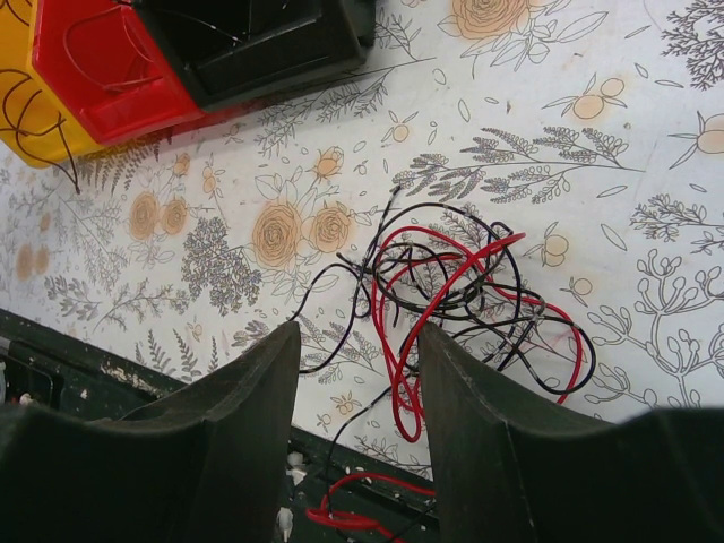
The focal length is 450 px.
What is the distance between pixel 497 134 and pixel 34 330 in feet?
1.55

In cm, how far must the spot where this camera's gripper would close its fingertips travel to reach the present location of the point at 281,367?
4.1

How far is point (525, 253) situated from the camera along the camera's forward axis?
194mm

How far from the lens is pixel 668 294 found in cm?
16.5

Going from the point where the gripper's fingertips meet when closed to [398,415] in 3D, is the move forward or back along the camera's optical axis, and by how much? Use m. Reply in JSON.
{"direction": "forward", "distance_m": 0.067}

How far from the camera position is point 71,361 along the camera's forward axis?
40.2 cm

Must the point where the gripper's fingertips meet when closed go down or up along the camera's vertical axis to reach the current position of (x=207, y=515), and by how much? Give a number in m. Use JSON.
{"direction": "down", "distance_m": 0.016}

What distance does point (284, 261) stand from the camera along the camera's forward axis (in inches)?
10.57

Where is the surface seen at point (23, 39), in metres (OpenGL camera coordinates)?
(-0.304, 0.213, -0.395)

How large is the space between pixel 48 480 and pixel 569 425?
64 millimetres

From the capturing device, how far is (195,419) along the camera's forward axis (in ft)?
0.23

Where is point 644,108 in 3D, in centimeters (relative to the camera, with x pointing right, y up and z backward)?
(11.2, 6.7, -17.5)

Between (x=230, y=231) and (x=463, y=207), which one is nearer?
(x=463, y=207)

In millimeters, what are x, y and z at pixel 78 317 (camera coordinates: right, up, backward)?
(-254, -36, -393)

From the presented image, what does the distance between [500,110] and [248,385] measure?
0.18 meters

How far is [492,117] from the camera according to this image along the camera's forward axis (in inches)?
8.18

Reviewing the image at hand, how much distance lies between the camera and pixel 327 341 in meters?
0.25

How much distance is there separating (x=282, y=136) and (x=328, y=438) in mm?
183

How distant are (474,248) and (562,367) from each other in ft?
0.21

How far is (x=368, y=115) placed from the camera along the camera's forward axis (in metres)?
0.25

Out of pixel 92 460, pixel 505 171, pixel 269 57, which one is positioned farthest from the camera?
pixel 269 57

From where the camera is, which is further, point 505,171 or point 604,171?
point 505,171

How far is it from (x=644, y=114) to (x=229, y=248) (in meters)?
0.24

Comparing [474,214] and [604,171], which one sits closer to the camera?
[604,171]

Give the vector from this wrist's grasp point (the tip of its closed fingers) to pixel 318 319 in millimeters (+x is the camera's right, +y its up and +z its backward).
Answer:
(-23, -5, -101)

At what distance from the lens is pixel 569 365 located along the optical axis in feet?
0.59

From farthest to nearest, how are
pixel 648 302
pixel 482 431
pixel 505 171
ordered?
pixel 505 171 > pixel 648 302 > pixel 482 431
